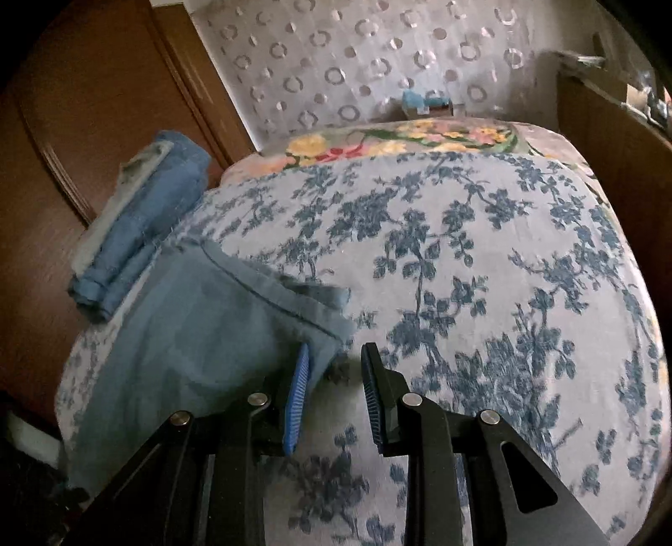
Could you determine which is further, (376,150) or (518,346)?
(376,150)

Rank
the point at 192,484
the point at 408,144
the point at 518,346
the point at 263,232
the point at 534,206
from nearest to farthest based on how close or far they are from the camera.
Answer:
the point at 192,484 → the point at 518,346 → the point at 534,206 → the point at 263,232 → the point at 408,144

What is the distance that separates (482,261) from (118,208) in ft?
1.33

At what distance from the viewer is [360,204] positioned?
22.1 cm

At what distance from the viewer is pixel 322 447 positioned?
0.358 ft

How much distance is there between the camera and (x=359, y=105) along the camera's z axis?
1.51m

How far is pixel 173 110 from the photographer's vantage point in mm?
772

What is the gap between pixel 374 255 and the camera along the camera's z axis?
0.18m

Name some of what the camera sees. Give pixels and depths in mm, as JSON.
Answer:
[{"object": "pants", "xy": [202, 345], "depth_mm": 160}]

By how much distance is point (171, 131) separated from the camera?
30.7cm

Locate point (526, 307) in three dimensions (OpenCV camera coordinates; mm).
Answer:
(109, 11, 119)

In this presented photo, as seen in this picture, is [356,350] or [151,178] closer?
[356,350]

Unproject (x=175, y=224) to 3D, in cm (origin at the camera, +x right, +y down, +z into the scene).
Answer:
(-24.5, -9.7, 33.9)

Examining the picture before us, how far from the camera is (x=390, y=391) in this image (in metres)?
0.08

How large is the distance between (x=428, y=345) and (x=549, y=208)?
16.3 centimetres

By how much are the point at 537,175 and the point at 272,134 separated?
2174mm

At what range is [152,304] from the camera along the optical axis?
20.1 cm

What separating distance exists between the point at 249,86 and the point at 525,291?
2241 millimetres
